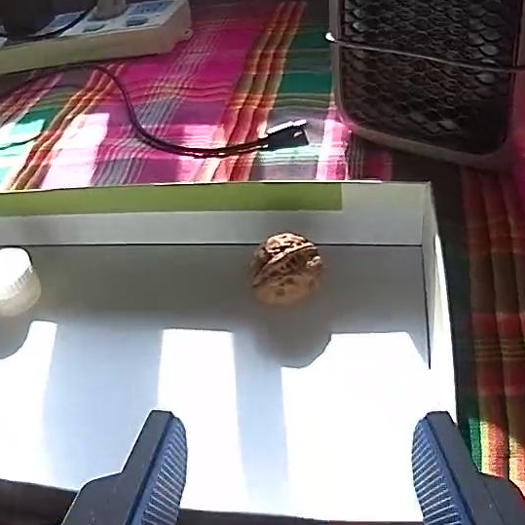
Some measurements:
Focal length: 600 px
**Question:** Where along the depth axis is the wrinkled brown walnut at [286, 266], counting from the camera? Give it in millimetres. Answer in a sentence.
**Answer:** Looking through the camera, the wrinkled brown walnut at [286, 266] is about 235 millimetres away.

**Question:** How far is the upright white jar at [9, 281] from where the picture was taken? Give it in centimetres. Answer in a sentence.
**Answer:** The upright white jar at [9, 281] has a depth from the camera of 25.0 centimetres.

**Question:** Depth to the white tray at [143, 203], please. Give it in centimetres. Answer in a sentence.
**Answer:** The camera is separated from the white tray at [143, 203] by 26.7 centimetres.

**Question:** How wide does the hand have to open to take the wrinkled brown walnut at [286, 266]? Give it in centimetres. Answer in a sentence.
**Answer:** In reality, the wrinkled brown walnut at [286, 266] is 2.8 centimetres wide.

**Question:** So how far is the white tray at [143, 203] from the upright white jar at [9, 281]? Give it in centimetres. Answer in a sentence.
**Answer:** The Euclidean distance from the white tray at [143, 203] to the upright white jar at [9, 281] measures 7.2 centimetres.

